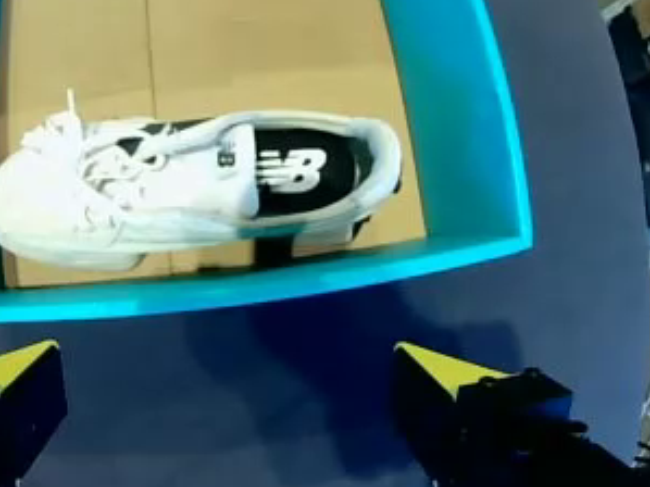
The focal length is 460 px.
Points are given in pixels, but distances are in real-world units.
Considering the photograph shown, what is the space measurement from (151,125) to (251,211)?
0.094m

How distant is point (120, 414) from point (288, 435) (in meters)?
0.140

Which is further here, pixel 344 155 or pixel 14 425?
pixel 344 155

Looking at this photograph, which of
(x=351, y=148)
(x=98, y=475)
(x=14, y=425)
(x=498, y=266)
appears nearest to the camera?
(x=14, y=425)

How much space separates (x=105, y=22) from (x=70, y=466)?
393 millimetres

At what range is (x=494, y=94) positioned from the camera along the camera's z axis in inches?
10.00

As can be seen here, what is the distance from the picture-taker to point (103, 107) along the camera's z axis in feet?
1.066

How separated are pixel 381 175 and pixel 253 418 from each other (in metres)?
0.227

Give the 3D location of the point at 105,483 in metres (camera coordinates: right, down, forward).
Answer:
(-0.178, 0.220, 0.330)

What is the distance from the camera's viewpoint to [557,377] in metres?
0.425

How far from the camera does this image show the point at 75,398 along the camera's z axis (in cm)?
32.5

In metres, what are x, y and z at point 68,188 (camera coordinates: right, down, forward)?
(-0.153, -0.031, 0.242)

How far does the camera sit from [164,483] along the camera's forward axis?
1.121ft

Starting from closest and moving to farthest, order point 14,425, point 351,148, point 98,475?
point 14,425 < point 351,148 < point 98,475

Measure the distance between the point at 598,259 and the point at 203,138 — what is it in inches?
16.70

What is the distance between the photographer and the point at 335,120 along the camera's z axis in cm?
27.1

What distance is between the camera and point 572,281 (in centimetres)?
42.7

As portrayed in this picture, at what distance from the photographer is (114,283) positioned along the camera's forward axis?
31.7 cm

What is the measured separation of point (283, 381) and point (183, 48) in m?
0.286

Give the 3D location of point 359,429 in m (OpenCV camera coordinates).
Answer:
(0.036, 0.162, 0.377)

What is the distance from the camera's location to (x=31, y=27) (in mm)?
305

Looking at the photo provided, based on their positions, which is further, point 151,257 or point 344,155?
point 151,257
